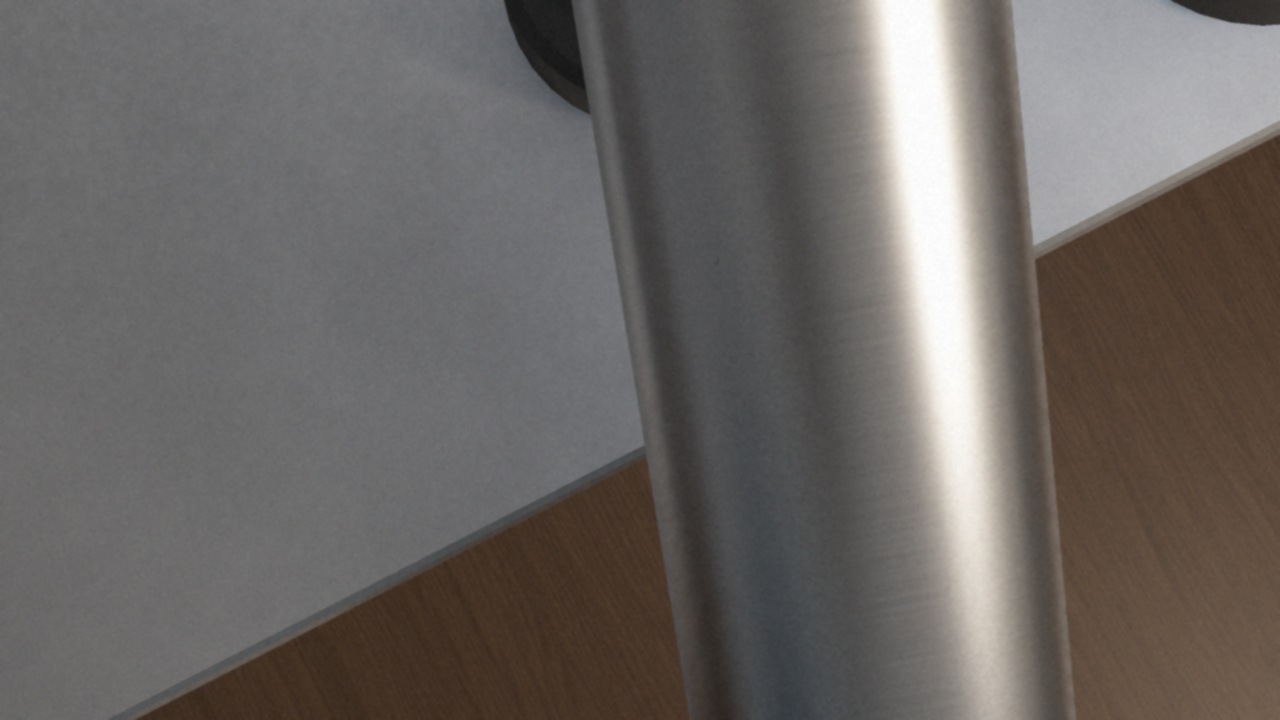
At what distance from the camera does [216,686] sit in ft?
4.693

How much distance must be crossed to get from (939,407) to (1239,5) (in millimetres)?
347

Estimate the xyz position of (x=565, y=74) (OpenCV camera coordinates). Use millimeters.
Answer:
(-20, -76, 510)

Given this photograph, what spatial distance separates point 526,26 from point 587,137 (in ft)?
0.140

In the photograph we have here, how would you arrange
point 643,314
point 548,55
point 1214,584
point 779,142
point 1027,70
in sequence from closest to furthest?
1. point 779,142
2. point 643,314
3. point 548,55
4. point 1027,70
5. point 1214,584

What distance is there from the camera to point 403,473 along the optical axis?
1.738 ft

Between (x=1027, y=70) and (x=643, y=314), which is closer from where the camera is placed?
(x=643, y=314)

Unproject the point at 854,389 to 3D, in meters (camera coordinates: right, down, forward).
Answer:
(0.024, 0.003, 0.217)

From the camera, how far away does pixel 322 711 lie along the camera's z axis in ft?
4.685

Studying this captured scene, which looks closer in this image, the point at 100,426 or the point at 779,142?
the point at 779,142

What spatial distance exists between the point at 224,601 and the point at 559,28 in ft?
0.594

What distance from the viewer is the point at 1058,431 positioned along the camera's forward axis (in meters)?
1.450

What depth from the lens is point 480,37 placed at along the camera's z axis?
1.783ft

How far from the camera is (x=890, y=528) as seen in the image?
22.3 centimetres

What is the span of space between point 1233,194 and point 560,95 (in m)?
1.050

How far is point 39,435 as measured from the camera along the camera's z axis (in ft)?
1.742

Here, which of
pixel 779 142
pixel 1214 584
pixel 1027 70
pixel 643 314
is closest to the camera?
pixel 779 142

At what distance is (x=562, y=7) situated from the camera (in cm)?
50.8

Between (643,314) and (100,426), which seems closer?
(643,314)

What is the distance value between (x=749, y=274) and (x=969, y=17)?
0.037m

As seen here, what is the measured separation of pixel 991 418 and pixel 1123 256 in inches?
50.65

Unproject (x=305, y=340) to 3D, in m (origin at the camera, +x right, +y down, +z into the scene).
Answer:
(-0.093, -0.005, 0.534)

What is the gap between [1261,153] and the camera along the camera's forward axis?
1.473 metres
